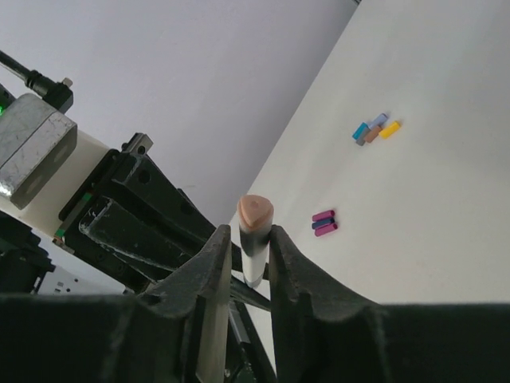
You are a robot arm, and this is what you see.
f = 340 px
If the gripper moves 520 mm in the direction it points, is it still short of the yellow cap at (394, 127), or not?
no

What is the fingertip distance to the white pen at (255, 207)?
around 1.1 in

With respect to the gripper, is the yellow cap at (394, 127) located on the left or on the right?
right

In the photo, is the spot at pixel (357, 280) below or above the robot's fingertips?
below

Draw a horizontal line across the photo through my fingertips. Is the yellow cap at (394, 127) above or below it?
above

